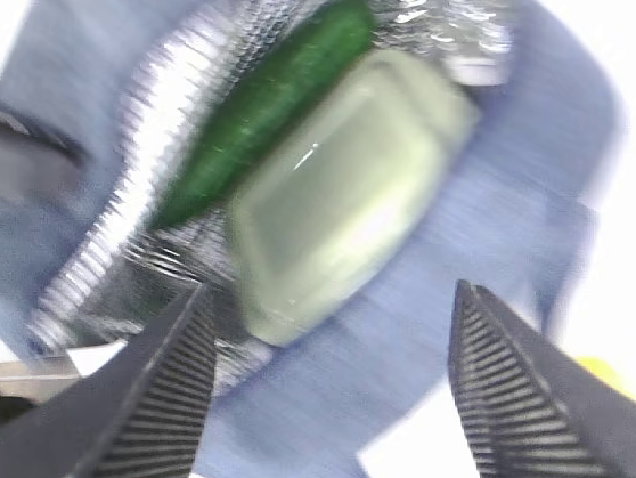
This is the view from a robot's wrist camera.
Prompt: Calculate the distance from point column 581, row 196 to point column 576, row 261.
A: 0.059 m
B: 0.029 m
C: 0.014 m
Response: B: 0.029 m

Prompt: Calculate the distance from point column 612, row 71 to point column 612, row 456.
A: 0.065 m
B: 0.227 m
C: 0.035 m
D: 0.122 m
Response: B: 0.227 m

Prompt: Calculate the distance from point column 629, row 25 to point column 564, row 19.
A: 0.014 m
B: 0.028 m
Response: B: 0.028 m

